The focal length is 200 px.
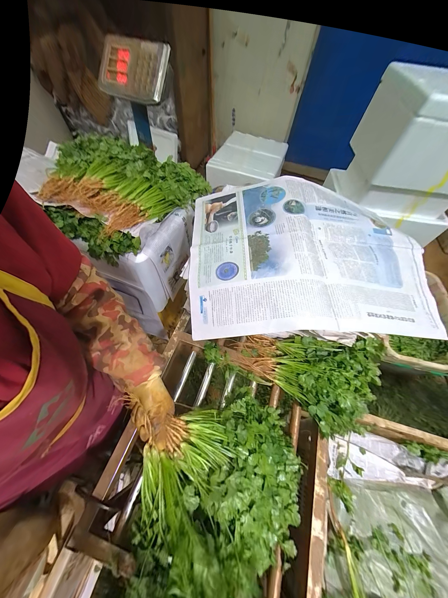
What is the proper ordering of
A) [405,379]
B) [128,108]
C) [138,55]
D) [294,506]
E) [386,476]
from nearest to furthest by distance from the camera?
[294,506] < [386,476] < [138,55] < [405,379] < [128,108]

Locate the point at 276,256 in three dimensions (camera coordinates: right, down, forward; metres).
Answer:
(0.101, -0.080, 0.381)

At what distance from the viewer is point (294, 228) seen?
0.409m

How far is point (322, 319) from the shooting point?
322 mm

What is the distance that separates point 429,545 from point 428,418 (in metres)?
0.996

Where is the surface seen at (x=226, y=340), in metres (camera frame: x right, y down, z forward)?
(0.008, 0.118, 0.569)

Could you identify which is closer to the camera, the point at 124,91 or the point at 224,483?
the point at 224,483

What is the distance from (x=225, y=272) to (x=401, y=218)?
1425mm

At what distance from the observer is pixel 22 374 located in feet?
0.608

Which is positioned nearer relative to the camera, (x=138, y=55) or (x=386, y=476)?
(x=386, y=476)

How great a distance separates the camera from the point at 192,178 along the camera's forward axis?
711 millimetres

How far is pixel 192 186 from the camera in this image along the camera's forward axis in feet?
2.201

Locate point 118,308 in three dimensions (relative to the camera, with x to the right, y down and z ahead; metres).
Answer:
(-0.194, 0.018, 0.369)

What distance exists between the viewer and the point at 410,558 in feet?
1.562

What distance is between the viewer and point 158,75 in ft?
2.175

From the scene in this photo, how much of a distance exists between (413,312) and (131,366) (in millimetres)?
557

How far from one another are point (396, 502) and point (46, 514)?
855mm

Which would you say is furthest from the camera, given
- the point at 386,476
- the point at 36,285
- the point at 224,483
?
the point at 386,476

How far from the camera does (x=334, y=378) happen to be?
1.497 ft

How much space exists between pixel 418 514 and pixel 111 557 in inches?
28.86

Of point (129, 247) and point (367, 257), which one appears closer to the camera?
point (367, 257)

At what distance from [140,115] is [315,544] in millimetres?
1321

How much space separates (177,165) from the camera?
0.705 metres
